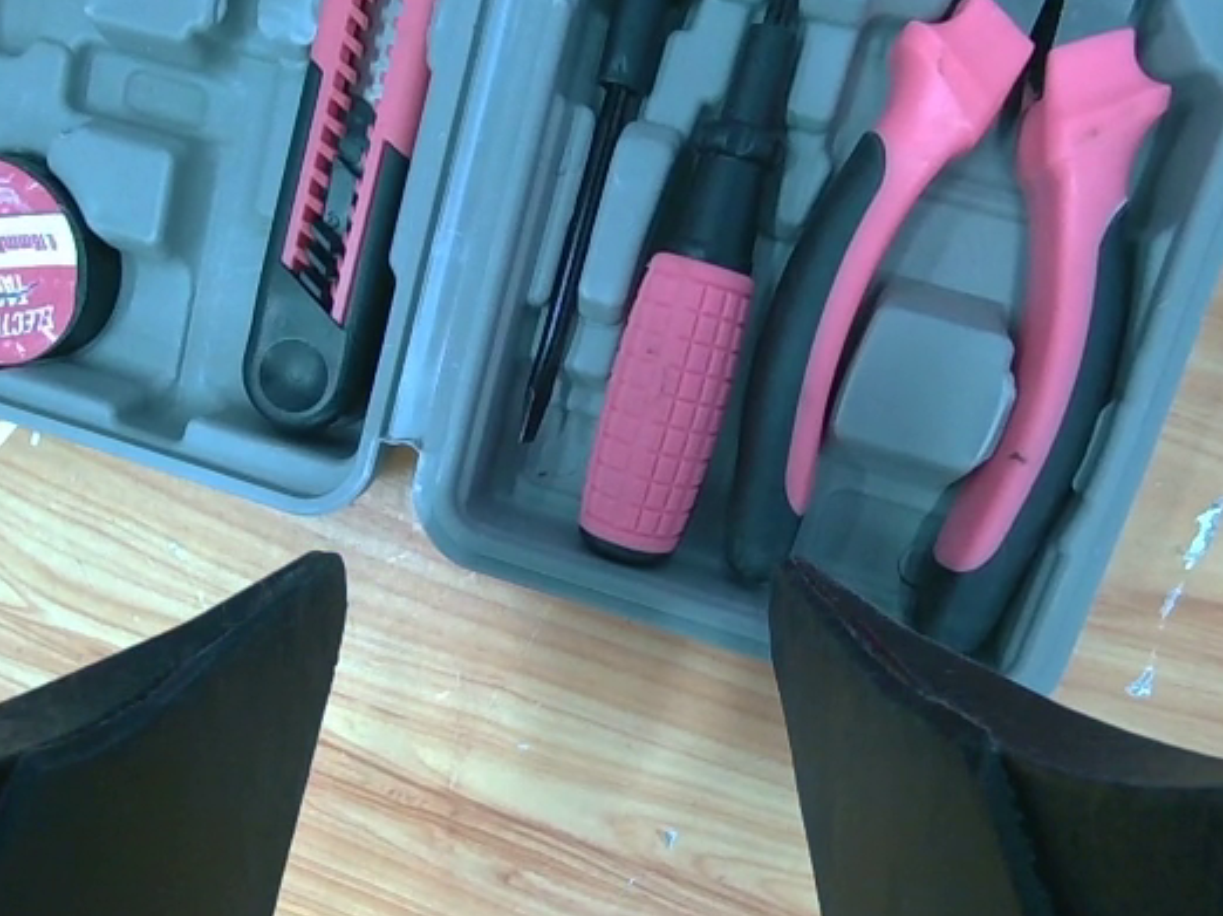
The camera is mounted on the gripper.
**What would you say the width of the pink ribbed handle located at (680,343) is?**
2.1 cm

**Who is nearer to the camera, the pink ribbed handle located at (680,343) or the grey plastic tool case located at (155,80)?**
the pink ribbed handle

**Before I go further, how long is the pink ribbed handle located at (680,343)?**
5.3 cm

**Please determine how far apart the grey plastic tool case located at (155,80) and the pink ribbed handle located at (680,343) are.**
12.3 cm

